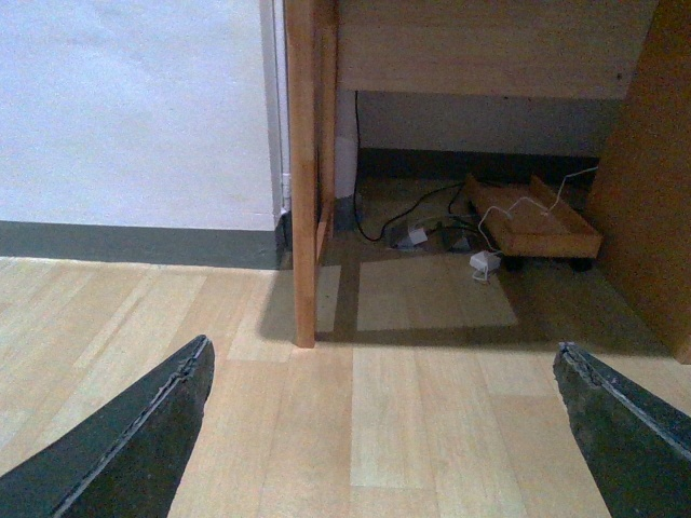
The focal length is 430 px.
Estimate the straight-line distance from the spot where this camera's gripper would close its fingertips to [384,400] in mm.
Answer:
668

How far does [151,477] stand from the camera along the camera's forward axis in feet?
0.25

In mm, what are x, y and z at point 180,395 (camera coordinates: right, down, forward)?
(-32, 25, 82)

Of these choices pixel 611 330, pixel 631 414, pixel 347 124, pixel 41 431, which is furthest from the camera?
pixel 347 124

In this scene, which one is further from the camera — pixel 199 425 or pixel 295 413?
pixel 295 413

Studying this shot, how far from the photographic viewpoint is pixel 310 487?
0.60 m

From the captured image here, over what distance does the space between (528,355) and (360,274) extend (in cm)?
42.5

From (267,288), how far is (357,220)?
1.351 feet

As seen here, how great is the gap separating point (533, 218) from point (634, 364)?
1.829 feet

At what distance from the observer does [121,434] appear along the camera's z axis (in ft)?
0.22

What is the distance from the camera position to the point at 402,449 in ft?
2.14

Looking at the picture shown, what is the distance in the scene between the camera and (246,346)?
2.777 feet

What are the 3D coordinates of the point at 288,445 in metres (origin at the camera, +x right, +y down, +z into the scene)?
(-0.086, 0.275, 0.657)

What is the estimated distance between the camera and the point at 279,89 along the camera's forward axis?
0.98 metres

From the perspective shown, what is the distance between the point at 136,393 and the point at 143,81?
107.0 centimetres

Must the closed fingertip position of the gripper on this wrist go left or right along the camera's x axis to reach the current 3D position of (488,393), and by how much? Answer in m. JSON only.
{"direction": "right", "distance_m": 0.242}

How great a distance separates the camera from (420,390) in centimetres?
75.6

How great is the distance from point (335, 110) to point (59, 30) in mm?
612

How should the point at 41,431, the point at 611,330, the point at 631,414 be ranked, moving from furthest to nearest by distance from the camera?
the point at 611,330, the point at 41,431, the point at 631,414

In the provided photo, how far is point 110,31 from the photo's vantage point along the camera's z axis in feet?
2.96

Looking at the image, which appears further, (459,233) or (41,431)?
(459,233)

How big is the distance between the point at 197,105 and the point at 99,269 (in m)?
0.49

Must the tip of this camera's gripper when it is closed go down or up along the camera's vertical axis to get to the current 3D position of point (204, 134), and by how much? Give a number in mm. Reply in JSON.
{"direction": "up", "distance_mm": 334}

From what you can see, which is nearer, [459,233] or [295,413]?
[295,413]

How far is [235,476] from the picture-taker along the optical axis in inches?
24.06

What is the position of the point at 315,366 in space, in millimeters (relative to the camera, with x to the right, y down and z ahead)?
(-55, 188, 801)

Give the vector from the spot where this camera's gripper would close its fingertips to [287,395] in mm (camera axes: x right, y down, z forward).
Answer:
(-108, 203, 641)
